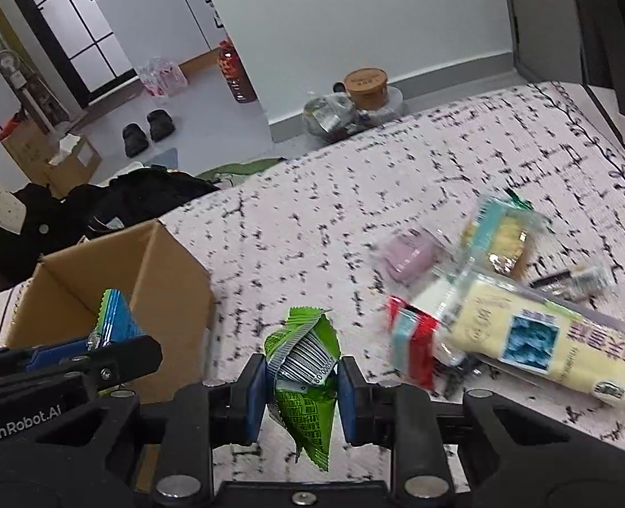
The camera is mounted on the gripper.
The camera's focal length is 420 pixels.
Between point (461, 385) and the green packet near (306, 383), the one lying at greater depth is point (461, 385).
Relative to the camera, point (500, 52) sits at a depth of 126.0 centimeters.
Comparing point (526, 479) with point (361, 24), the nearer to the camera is point (526, 479).
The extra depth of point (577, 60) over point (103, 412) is 82.9 centimeters.
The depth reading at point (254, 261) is 38.2 centimeters.
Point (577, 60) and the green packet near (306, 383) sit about 121.4 centimeters from each other.
